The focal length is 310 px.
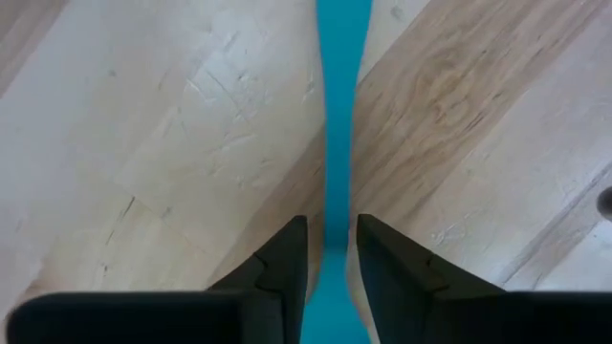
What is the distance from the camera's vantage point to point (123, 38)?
0.102 m

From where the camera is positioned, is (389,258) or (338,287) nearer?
(389,258)

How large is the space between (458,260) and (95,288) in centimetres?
14.4

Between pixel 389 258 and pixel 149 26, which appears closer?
pixel 389 258

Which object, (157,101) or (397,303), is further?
(157,101)

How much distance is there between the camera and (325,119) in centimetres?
11.1

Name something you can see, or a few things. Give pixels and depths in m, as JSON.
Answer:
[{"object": "blue utensil", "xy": [337, 114], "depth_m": 0.110}]

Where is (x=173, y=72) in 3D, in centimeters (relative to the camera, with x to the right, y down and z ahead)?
(-4.6, -3.5, 10.5)

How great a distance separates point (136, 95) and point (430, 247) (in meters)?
0.123

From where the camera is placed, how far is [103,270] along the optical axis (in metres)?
0.116

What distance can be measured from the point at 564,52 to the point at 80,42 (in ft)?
0.559

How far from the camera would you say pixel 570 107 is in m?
0.117

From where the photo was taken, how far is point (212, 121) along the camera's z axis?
10.9 cm

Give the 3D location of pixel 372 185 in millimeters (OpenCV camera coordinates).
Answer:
(24, 4, 117)

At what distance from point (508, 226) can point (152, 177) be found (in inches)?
5.49

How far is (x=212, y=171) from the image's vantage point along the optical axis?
11.2 centimetres

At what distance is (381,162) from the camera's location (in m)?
0.116

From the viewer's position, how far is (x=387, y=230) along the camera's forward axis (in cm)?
9.1
